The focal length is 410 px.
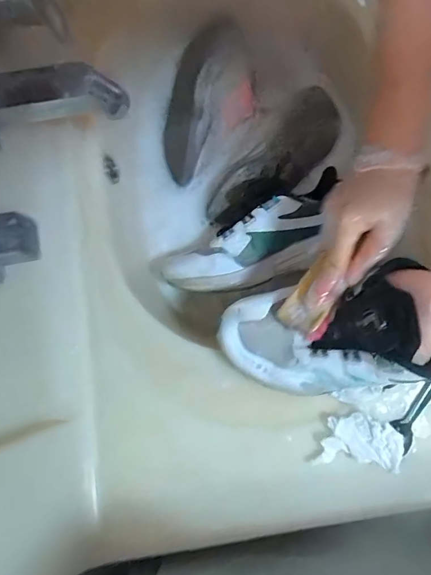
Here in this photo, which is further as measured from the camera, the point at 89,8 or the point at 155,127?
the point at 155,127

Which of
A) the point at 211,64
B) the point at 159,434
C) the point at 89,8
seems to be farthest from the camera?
the point at 211,64

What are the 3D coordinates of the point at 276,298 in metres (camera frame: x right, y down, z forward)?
(0.061, 0.010, 0.391)

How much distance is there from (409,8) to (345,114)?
25.5 cm

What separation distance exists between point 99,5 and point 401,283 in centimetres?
45.1

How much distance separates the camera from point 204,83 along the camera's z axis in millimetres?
518

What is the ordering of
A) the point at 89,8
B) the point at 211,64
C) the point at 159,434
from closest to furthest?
the point at 159,434 → the point at 89,8 → the point at 211,64

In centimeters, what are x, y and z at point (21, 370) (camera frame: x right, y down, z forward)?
(-16.4, 7.0, 37.0)

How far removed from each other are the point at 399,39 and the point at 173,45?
1.029 feet

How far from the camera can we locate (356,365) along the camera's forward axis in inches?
13.22

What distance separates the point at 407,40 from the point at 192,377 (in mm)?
375

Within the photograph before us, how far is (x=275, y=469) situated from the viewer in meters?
0.401

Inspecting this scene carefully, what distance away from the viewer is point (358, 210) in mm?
348

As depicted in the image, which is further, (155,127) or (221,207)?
(155,127)

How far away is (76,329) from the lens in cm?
40.9

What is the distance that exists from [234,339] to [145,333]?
98mm

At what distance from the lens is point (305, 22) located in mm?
526

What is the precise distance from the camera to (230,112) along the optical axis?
54.1cm

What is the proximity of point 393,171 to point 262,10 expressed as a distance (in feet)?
1.092

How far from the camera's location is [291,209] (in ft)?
1.485

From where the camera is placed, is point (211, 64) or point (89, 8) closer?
point (89, 8)

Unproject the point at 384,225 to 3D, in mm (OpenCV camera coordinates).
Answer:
(152, -56, 349)

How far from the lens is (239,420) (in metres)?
0.413
